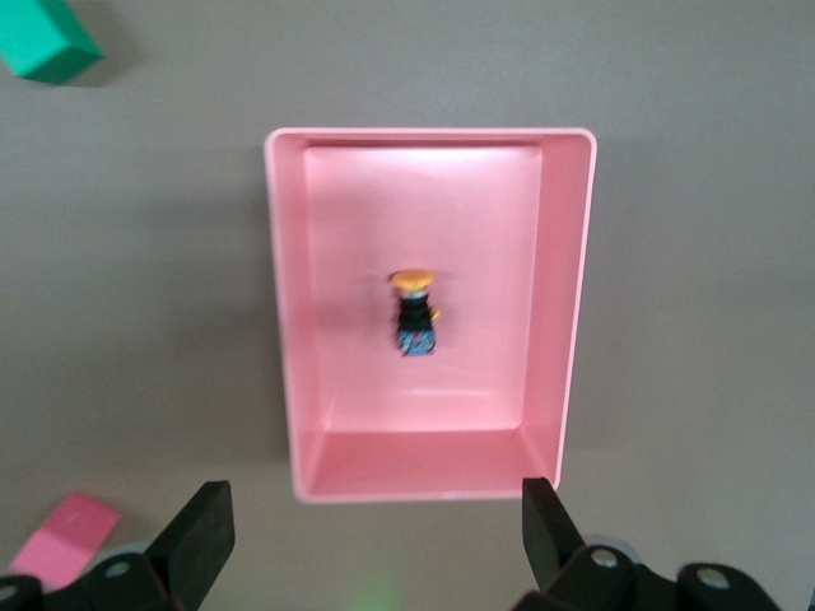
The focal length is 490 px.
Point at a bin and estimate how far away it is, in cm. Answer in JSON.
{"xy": [288, 320], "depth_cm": 41.6}
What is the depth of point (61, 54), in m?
0.38
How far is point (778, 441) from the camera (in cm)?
56.4
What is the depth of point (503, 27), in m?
0.42
